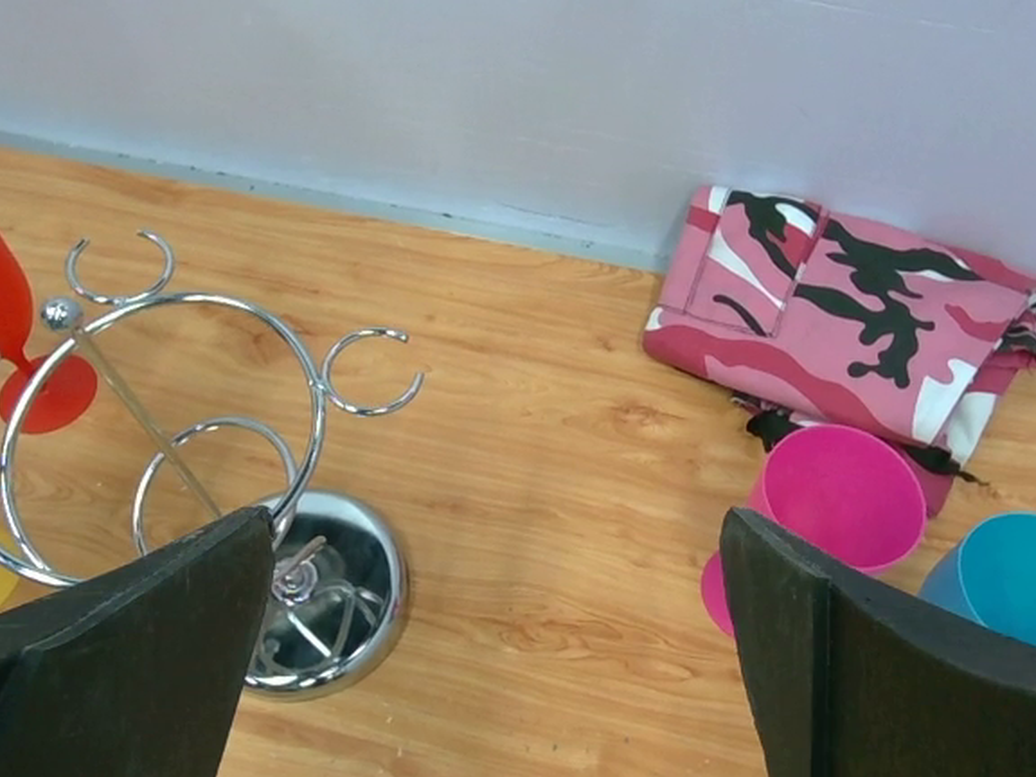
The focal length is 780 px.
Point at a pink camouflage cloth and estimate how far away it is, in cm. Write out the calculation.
Location: (849, 315)
Edge pixels: (684, 227), (996, 400)
Span in the image = √((996 - 684)² + (400 - 227)²) = 357 px
Physical span ≈ 26.4 cm
Depth = focal length · physical span / span in the image = 780 · 26.4 / 357 = 57.7 cm
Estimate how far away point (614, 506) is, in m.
0.573
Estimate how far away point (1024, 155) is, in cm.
55.2
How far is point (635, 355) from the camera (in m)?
0.642
